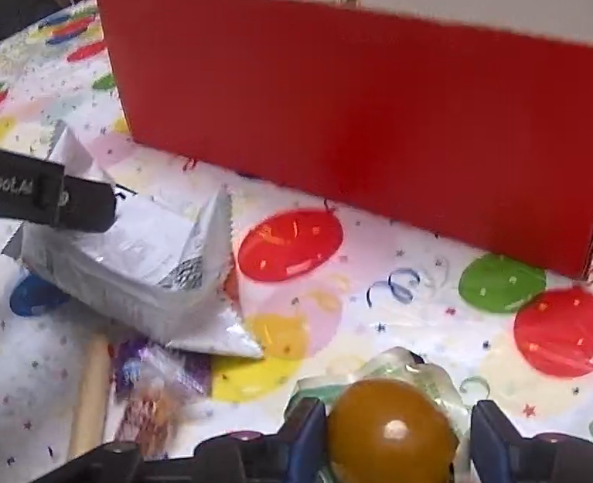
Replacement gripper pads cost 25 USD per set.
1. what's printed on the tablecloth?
colourful balloons, streamers and stars
2. Which is nearer in depth, pixel (x=93, y=112) or the red box at (x=367, y=114)?
I'd say the red box at (x=367, y=114).
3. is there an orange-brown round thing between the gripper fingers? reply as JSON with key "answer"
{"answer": "yes"}
4. How far away from the viewer does pixel (x=128, y=244) sit?
The camera is 205 mm from pixel (x=128, y=244).
5. Next: the beige stick at (x=90, y=407) or pixel (x=262, y=42), which is closer to the camera?
The beige stick at (x=90, y=407), I think.
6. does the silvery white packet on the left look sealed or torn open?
looks sealed
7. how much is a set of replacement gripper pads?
A set of replacement gripper pads costs 25 USD.
